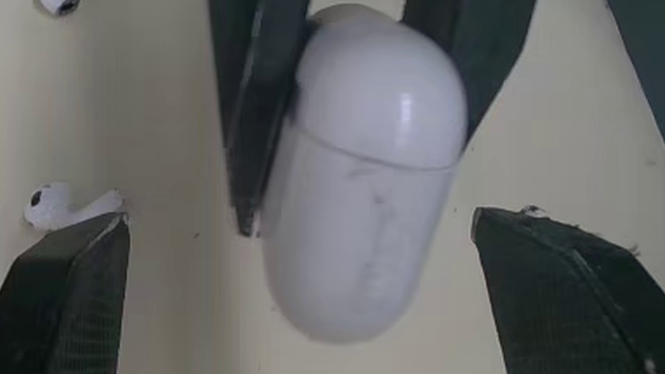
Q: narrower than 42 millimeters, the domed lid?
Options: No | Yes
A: Yes
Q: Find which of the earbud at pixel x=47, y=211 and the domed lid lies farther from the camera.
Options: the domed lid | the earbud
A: the earbud
